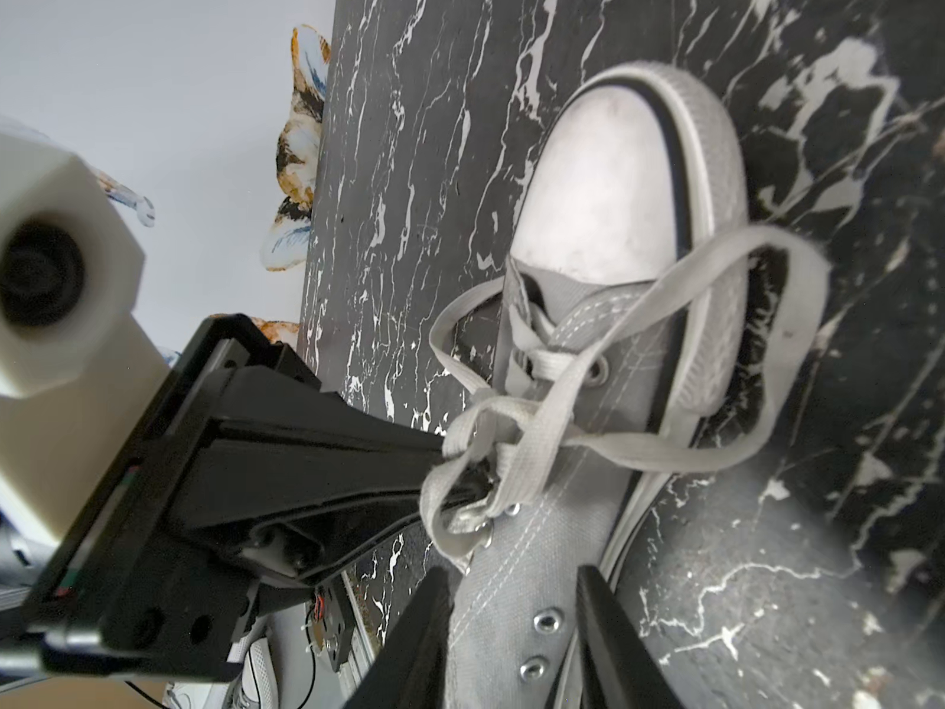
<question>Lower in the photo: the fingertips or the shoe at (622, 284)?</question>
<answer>The fingertips.</answer>
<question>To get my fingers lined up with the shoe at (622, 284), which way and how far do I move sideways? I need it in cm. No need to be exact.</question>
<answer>Right by 2cm.</answer>
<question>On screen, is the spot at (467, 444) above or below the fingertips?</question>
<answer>Above.</answer>
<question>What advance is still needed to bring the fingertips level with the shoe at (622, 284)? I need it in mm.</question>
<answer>Around 40mm.</answer>
